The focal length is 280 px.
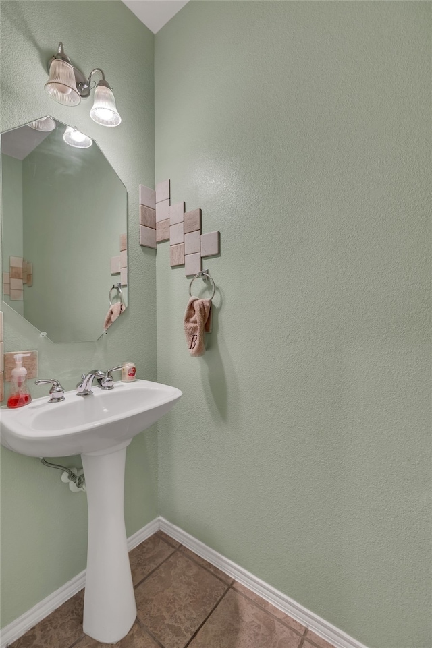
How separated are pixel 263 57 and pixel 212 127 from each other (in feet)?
1.02

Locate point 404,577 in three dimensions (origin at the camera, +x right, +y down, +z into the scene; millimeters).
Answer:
(582, 782, 850)

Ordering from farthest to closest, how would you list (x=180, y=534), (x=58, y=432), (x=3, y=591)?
(x=180, y=534), (x=3, y=591), (x=58, y=432)

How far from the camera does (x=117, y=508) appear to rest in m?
1.04

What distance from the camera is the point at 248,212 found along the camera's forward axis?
3.81ft

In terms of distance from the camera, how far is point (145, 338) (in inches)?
57.7

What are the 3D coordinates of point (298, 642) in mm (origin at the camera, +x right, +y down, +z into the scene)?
(291, 1132, 980)

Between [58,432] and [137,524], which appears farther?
[137,524]

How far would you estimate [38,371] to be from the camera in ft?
3.53

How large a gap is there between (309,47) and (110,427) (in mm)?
1486

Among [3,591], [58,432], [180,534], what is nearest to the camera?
[58,432]

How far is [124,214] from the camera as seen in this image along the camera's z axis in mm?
1363

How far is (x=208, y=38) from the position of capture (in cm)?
128

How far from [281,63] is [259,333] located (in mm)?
1058

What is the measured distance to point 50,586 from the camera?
3.62 ft

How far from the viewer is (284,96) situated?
1065 mm

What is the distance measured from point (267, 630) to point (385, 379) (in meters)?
1.03

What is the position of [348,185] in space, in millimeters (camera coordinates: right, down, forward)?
(447, -466, 929)

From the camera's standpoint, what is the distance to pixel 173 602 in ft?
3.68

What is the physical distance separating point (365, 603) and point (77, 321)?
1475 mm

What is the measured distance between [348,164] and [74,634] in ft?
6.35

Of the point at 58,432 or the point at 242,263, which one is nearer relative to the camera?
the point at 58,432
